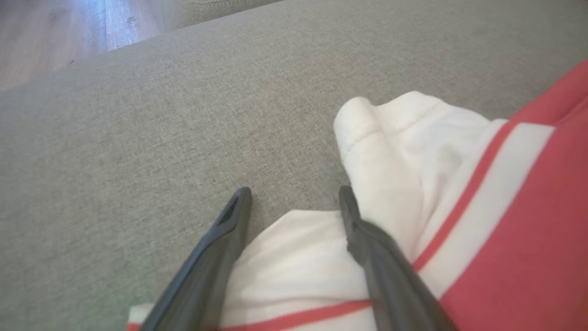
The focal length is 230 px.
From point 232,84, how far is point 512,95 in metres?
0.171

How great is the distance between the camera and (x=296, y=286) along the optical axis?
0.078 metres

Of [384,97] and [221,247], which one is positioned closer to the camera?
[221,247]

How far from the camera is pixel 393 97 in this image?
128mm

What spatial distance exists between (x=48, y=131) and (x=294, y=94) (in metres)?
0.149

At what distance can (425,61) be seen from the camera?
0.147m

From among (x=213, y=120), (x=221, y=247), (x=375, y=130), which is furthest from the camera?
(x=213, y=120)

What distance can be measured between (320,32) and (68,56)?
1.256m

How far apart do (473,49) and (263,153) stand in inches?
6.67

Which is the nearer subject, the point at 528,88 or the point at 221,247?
the point at 221,247

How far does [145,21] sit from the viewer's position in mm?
1029

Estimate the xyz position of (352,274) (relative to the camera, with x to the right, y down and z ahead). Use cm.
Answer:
(2.1, 3.5, 7.9)

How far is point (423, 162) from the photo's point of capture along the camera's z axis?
0.308ft

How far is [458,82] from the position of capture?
13.5cm

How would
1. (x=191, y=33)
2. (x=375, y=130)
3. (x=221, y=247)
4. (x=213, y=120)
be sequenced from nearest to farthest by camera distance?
(x=221, y=247)
(x=375, y=130)
(x=213, y=120)
(x=191, y=33)

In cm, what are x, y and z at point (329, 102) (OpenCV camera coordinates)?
(2.0, -4.1, 12.7)

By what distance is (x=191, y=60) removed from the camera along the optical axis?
16.0cm

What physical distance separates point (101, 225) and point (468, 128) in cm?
16.4

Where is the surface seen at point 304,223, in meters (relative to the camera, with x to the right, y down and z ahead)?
(0.004, 0.019, 0.091)

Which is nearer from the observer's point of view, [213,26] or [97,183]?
[97,183]

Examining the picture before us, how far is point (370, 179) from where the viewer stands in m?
0.085

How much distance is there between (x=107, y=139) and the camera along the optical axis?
0.392 ft

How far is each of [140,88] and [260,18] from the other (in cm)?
12.7
